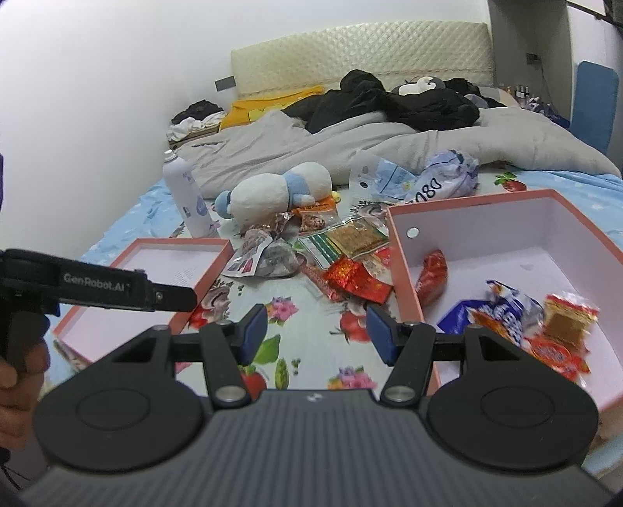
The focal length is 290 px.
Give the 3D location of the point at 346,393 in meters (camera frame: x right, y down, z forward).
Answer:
(0.007, 0.033, 0.057)

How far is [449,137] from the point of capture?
0.69m

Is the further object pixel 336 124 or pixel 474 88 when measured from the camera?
pixel 474 88

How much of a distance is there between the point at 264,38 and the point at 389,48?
873 mm

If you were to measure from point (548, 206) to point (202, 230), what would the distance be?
674mm

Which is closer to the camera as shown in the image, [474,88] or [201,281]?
[201,281]

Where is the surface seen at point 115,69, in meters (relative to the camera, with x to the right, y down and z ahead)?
(-1.218, -1.045, 1.210)

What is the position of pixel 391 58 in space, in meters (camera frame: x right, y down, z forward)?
(0.491, -1.188, 1.570)

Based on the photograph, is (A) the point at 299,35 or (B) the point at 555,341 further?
(A) the point at 299,35

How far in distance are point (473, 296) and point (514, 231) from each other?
0.14 meters

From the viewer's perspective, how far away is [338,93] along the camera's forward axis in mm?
1036

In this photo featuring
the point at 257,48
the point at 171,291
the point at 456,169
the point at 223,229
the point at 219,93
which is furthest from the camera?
the point at 219,93

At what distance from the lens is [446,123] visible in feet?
2.46

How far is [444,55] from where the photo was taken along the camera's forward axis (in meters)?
1.47

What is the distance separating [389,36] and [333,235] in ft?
5.51

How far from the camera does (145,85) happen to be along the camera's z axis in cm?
148.5

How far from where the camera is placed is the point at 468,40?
1373mm

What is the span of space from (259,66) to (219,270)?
1760 mm

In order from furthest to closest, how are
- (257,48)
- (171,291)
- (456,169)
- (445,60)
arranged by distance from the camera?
(257,48) > (445,60) > (456,169) > (171,291)

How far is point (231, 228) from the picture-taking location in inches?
26.17

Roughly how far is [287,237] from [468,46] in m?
1.85

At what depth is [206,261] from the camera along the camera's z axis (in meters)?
0.57

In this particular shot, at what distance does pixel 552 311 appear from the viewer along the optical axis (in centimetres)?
29.4
